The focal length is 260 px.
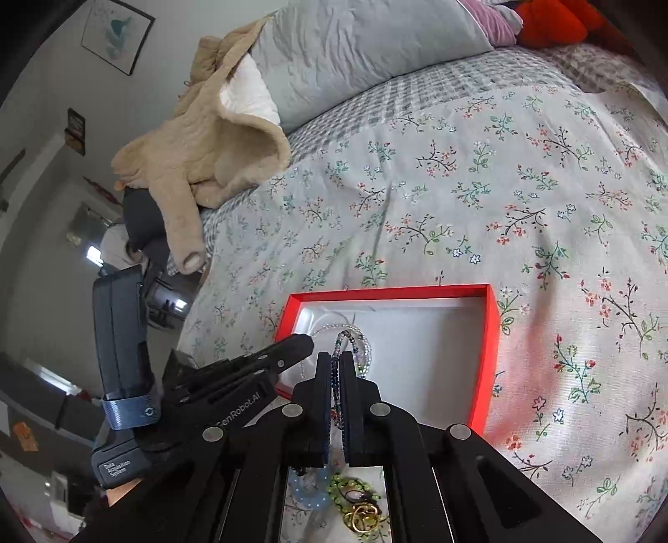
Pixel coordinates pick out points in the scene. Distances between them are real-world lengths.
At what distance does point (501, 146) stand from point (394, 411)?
30.4cm

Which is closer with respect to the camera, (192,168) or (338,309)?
(338,309)

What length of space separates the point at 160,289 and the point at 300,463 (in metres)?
2.943

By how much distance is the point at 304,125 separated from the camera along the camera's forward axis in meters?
0.619

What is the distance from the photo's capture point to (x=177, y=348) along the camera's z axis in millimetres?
549

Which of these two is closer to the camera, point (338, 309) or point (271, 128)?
point (338, 309)

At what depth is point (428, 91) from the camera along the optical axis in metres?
0.311

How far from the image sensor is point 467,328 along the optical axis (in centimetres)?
13.7

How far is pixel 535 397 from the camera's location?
0.391 feet

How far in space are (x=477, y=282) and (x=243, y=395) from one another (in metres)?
0.182

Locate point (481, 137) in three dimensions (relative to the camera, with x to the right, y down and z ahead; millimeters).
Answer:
(174, -187, 228)

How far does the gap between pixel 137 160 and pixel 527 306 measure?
1.480 metres

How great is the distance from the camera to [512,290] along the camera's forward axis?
0.532 feet

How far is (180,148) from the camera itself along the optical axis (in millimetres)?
776

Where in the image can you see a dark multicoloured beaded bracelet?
[335, 372]

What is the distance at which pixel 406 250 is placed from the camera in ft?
0.793

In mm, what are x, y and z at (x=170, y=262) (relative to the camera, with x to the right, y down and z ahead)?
(-852, -166, 1133)

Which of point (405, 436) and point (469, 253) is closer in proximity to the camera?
point (405, 436)
